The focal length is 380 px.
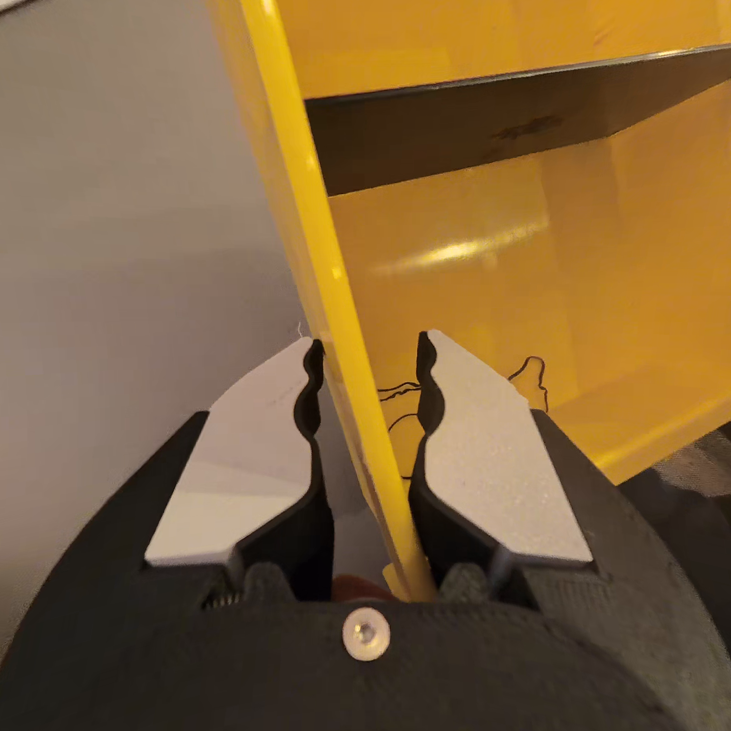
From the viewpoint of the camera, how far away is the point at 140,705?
4.3 cm

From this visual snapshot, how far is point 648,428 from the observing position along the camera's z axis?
170 mm

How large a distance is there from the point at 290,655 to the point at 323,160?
12.3cm

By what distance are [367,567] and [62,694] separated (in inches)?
7.09

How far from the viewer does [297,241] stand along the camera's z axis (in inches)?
3.59

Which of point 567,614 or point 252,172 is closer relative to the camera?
point 567,614

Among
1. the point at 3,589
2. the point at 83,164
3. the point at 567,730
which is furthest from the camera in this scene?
the point at 83,164

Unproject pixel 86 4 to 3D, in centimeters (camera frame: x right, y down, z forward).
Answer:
(-18.7, -24.4, 26.1)

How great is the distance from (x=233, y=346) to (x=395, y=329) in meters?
0.105

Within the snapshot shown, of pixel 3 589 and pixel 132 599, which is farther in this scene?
pixel 3 589

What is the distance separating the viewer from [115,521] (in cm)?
6.7

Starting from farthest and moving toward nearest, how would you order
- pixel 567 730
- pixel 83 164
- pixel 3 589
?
pixel 83 164
pixel 3 589
pixel 567 730

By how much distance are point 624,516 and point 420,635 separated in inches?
1.72

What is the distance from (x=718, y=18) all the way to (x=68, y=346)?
12.67 inches

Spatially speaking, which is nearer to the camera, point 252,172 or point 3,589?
point 3,589

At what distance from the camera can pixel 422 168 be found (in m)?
0.152

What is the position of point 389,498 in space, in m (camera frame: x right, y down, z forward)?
(0.006, 0.030, 0.087)

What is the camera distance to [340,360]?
3.22 inches

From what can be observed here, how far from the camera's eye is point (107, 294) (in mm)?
211

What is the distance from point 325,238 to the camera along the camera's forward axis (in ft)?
0.251

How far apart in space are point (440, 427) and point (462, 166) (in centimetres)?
13.1

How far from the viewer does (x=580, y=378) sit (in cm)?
20.1

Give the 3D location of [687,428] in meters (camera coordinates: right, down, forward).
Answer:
(0.145, 0.028, 0.171)
